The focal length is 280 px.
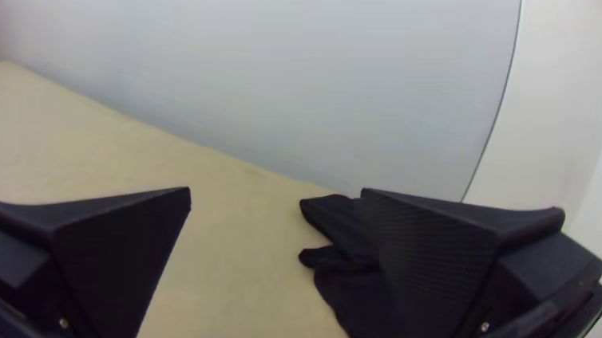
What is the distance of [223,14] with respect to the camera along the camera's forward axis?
1.665ft

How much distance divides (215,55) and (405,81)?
0.437m

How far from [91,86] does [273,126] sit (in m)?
0.497

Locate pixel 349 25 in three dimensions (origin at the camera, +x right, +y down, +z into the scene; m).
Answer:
(0.111, -0.307, 0.533)

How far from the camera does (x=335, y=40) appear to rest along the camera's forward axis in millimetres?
542

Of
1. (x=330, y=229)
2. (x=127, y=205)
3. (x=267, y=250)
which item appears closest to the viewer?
(x=127, y=205)

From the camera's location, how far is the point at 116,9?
0.476m

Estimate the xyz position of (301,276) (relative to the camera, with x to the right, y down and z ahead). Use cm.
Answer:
(0.2, 12.6, 30.3)

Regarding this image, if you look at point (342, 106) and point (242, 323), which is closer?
point (242, 323)

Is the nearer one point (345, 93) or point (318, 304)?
point (318, 304)

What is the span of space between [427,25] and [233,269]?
25.06 inches

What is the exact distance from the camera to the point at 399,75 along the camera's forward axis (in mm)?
577

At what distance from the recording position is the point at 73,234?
0.042 meters

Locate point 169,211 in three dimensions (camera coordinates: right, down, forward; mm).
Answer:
(-45, 16, 88)

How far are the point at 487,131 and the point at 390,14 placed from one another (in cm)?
42.9

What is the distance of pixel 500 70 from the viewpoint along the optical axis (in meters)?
0.581

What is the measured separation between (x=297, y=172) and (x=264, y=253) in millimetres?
332

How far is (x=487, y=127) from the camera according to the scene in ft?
2.095

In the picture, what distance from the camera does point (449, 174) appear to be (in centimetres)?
67.7

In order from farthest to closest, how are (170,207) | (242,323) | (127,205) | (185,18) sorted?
(185,18)
(242,323)
(170,207)
(127,205)

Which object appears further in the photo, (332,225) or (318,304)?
(332,225)

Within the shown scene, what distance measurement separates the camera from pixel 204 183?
0.414 meters

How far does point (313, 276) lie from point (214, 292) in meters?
0.123
